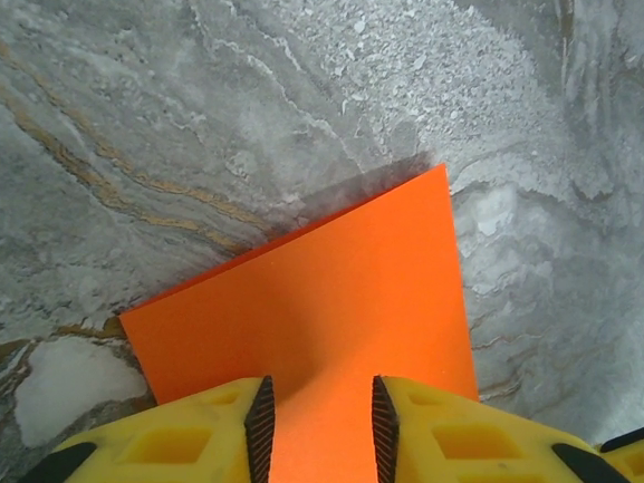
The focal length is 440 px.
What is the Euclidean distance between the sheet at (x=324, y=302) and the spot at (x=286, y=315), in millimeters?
11 mm
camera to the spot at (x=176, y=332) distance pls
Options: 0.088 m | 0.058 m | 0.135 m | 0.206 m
0.088 m
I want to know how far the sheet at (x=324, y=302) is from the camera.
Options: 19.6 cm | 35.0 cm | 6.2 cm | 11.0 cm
11.0 cm
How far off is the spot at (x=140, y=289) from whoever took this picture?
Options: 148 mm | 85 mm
85 mm
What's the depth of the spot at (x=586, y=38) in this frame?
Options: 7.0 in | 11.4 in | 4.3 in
7.0 in
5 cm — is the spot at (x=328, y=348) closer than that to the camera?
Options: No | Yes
No
